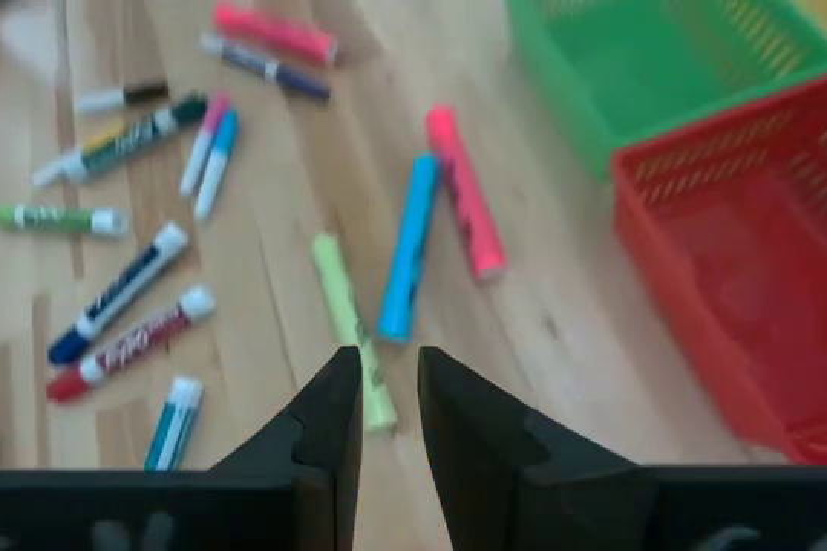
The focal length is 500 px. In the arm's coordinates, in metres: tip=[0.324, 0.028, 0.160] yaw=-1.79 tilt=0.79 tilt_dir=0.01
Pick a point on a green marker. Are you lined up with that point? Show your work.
Green marker: pixel (379, 418)
Going straight down, the gripper lands at: (434, 439)
Error right in the picture ≈ -0.027 m
Error up in the picture ≈ 0.009 m
Picture right, in the arm's axes = (cos(yaw), sin(yaw)) = (cos(-1.79), sin(-1.79)) = (-0.217, -0.976)
Picture up, in the arm's axes = (-sin(yaw), cos(yaw)) = (0.976, -0.217)
Move = error right · picture right + error up · picture up = -0.027 · (-0.217, -0.976) + 0.009 · (0.976, -0.217) = (0.015, 0.024) m
New position = tip + move = (0.324, 0.028) + (0.015, 0.024) = (0.339, 0.052) m
Length of the move = √(0.015² + 0.024²) = 0.028 m
Lined up (within 0.02 m)? 0.028 ≥ 0.02, so no
